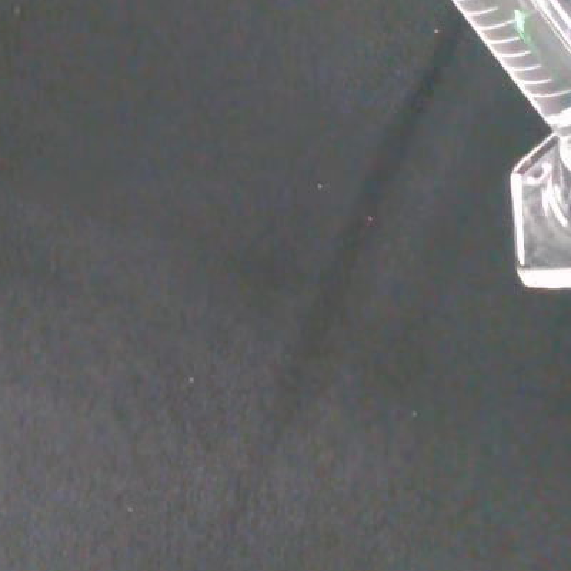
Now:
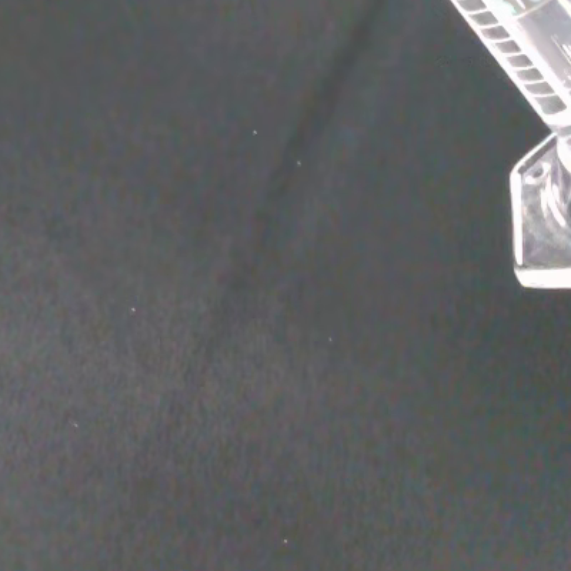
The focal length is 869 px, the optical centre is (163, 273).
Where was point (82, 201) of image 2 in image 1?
[133, 263]
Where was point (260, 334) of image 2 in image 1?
[333, 408]
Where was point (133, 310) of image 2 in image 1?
[191, 381]
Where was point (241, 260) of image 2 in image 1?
[309, 325]
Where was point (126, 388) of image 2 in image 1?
[185, 469]
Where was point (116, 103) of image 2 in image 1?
[168, 158]
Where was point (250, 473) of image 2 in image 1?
[328, 568]
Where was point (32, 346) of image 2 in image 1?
[81, 420]
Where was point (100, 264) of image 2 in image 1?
[154, 331]
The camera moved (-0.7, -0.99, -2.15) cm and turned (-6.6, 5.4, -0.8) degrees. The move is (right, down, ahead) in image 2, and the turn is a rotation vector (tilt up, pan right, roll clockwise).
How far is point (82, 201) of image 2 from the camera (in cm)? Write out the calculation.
In image 1: (133, 263)
Lens distortion: small
Without the rotation = (133, 263) rotated by (6.6, -5.4, 0.8) degrees = (51, 161)
Disparity in y = 161 - 201 = -40 px
Pixels from centre = 161 - 273 = -112 px
Depth = (focal length × move down - pixels from centre × move ahead) / disparity = (869 × (-0.99) - (-112) × (-2.15)) / (-40) = (-860.31 - 240.8) / (-40) = -1101.11 / (-40) = 27.5 cm
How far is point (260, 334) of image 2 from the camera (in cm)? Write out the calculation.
In image 1: (333, 408)
Lens distortion: small
Without the rotation = (333, 408) rotated by (6.6, -5.4, 0.8) degrees = (247, 307)
Disparity in y = 307 - 334 = -27 px
Pixels from centre = 307 - 273 = 34 px
Depth = (focal length × move down - pixels from centre × move ahead) / disparity = (869 × (-0.99) - 34 × (-2.15)) / (-27) = (-860.31 - (-73.1)) / (-27) = -787.21 / (-27) = 29.2 cm
